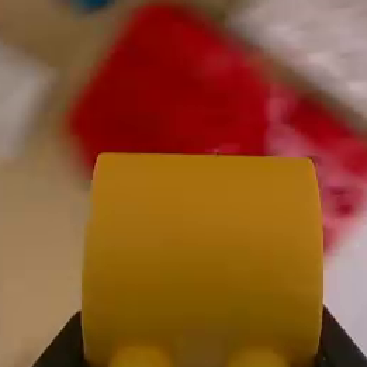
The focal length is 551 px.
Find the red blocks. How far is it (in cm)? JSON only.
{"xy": [170, 93], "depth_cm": 17.2}
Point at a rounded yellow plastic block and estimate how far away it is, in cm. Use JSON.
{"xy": [204, 253], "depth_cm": 7.6}
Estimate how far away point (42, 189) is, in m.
0.196
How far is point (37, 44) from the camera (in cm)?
18.4
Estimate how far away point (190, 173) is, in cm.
8.5
